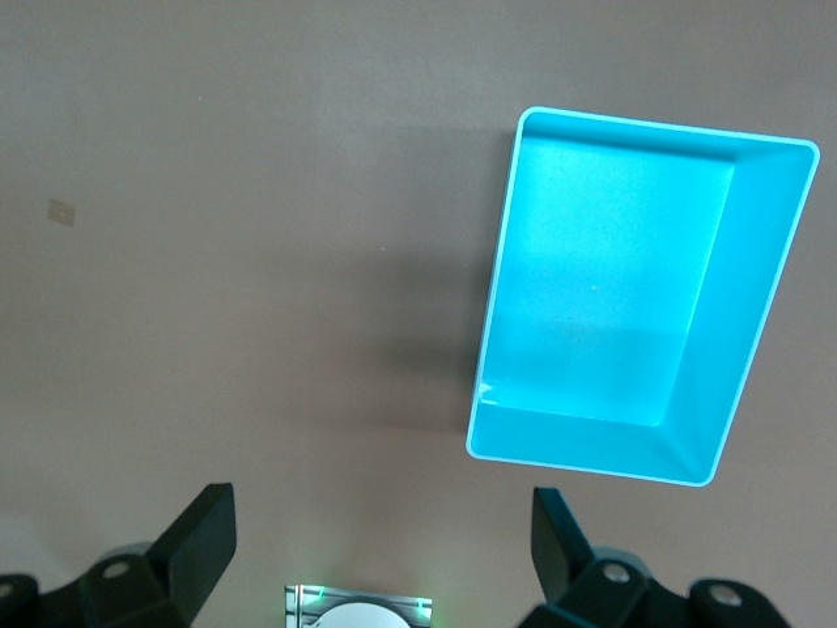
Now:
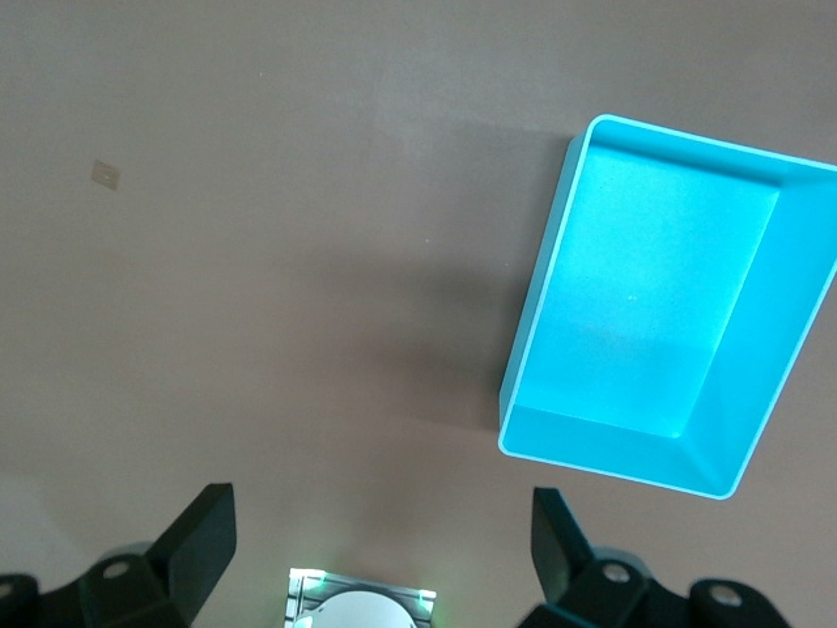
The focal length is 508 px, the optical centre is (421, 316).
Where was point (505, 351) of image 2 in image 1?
[473, 352]
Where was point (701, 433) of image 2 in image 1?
[679, 419]
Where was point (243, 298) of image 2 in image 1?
[209, 322]
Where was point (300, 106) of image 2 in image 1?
[242, 127]
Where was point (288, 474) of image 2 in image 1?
[272, 491]
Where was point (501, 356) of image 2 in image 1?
[470, 357]
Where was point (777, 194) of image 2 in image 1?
[732, 170]
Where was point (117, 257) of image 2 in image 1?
[82, 291]
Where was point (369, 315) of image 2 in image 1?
[334, 328]
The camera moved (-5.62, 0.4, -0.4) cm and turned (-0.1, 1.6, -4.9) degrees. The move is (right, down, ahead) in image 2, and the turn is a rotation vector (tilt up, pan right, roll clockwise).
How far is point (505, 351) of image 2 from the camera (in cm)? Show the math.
In image 1: (473, 352)
Lens distortion: small
With the camera's turn undone = (473, 352) rotated by (0.1, -1.6, 4.9) degrees = (455, 355)
Parallax in x = 455 − 505 = -50 px
Pixels from centre = 455 − 421 = 34 px
Depth = (focal length × move right − pixels from centre × move ahead) ÷ parallax = (508 × (-5.62) − 34 × (-0.4)) ÷ (-50) = (-2854.96 − (-13.6)) ÷ (-50) = -2841.36 ÷ (-50) = 56.8 cm
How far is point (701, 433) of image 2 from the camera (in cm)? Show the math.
In image 1: (679, 419)
Lens distortion: small
With the camera's turn undone = (679, 419) rotated by (0.1, -1.6, 4.9) degrees = (652, 437)
Parallax in x = 652 − 701 = -49 px
Pixels from centre = 652 − 421 = 231 px
Depth = (focal length × move right − pixels from centre × move ahead) ÷ parallax = (508 × (-5.62) − 231 × (-0.4)) ÷ (-49) = (-2854.96 − (-92.4)) ÷ (-49) = -2762.56 ÷ (-49) = 56.4 cm
